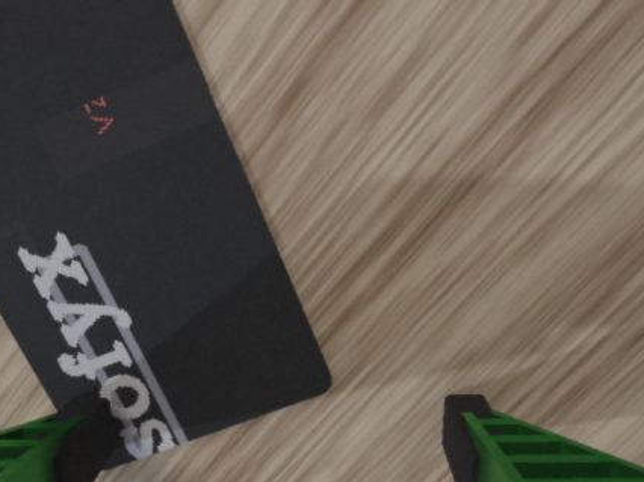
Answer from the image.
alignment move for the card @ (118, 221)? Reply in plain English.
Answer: In the wrist camera view, aligning the jaws with the card @ (118, 221) takes a move of 2.8 centimeters to the left and 4.1 centimeters up.
